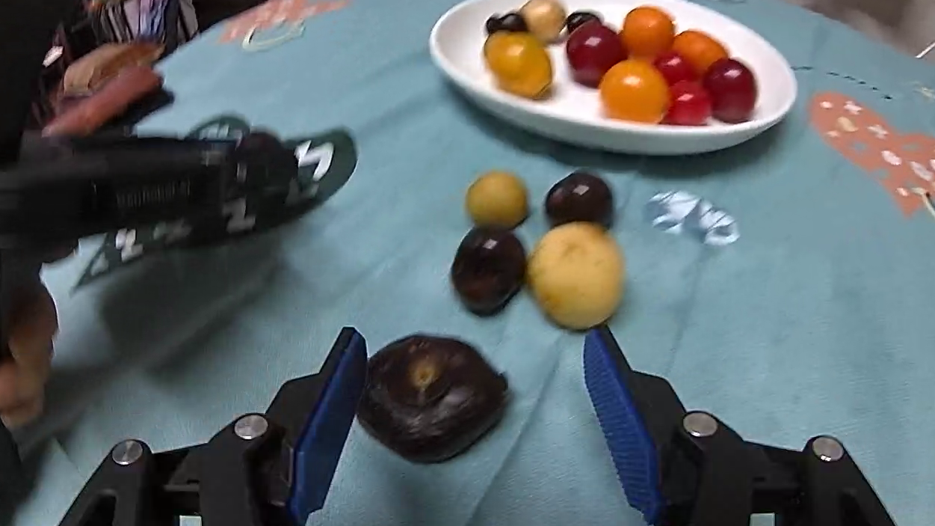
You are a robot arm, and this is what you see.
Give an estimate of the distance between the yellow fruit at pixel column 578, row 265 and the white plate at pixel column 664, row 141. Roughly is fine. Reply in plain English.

Straight-line distance, the yellow fruit at pixel column 578, row 265 to the white plate at pixel column 664, row 141: 91 mm.

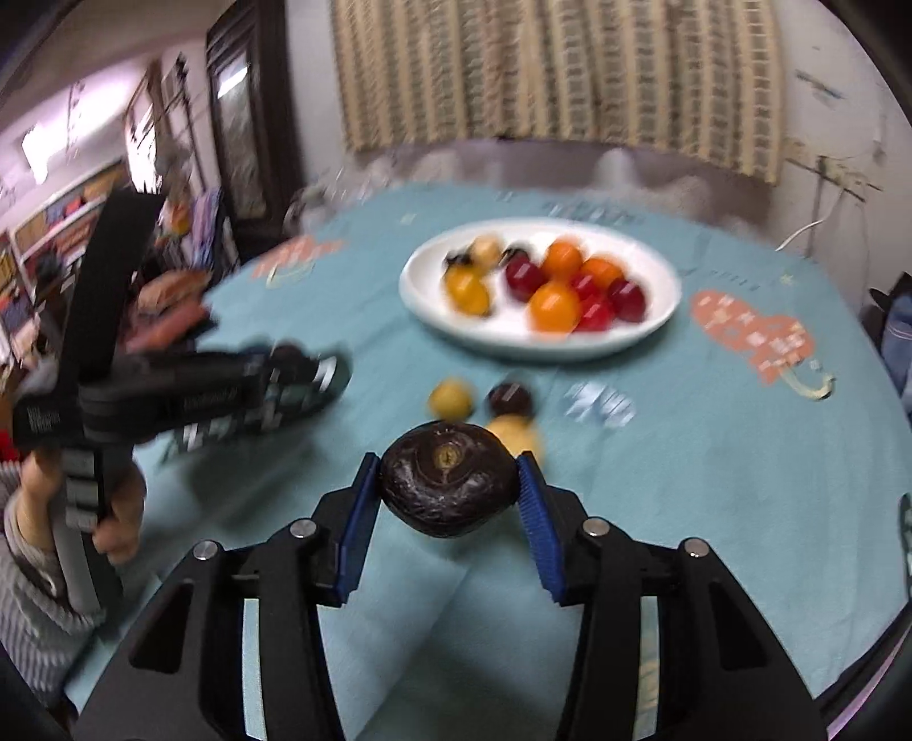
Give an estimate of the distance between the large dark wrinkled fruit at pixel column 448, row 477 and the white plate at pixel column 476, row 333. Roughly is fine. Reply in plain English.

Straight-line distance, the large dark wrinkled fruit at pixel column 448, row 477 to the white plate at pixel column 476, row 333: 139 mm.

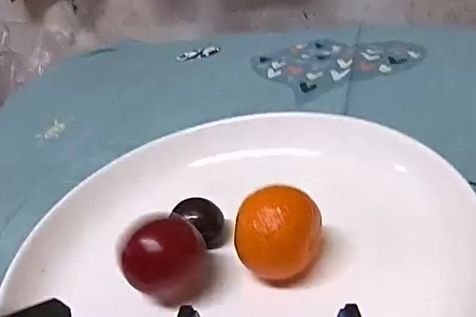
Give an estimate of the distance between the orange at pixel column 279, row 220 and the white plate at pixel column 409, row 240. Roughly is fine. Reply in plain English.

Straight-line distance, the orange at pixel column 279, row 220 to the white plate at pixel column 409, row 240: 70 mm.

